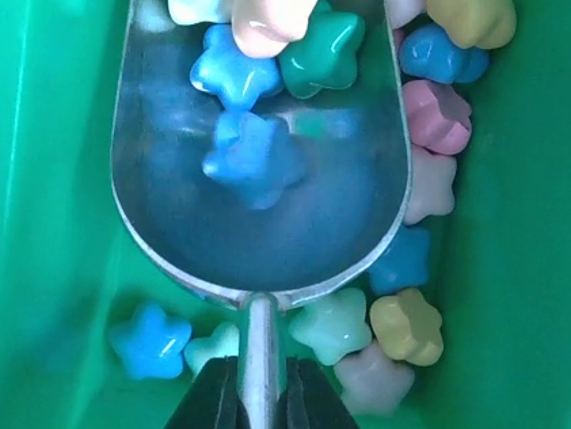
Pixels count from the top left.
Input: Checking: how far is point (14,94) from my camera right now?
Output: Roughly 0.09 metres from the viewpoint.
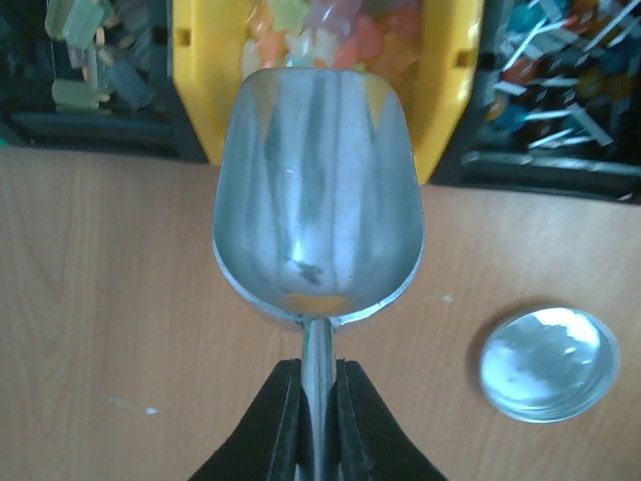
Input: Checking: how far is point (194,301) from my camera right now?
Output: Roughly 0.28 metres from the viewpoint.
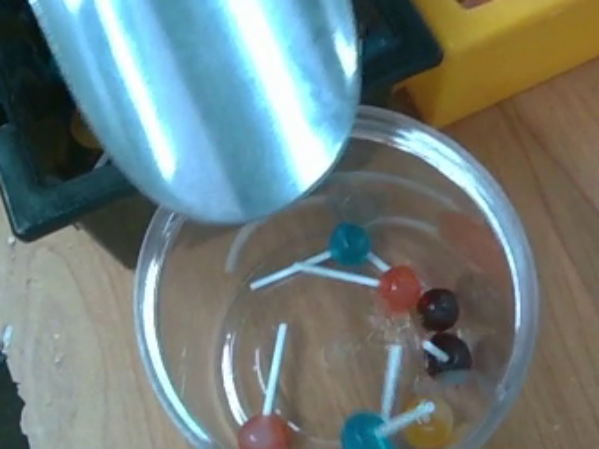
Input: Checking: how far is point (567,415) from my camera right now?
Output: Roughly 0.23 metres from the viewpoint.
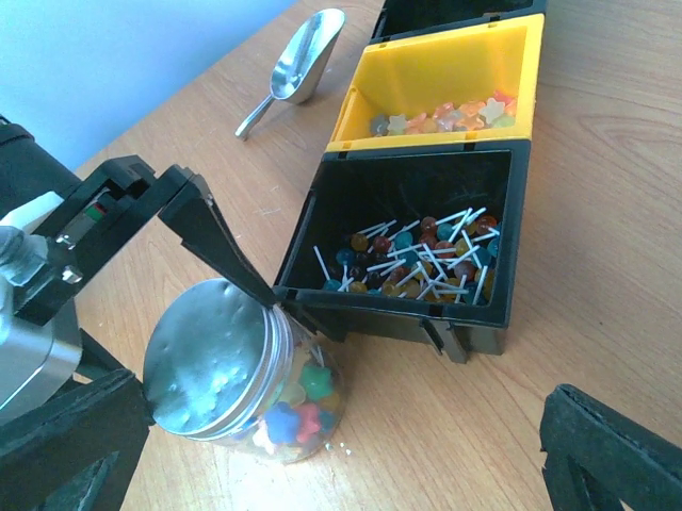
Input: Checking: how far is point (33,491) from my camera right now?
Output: Roughly 0.06 metres from the viewpoint.
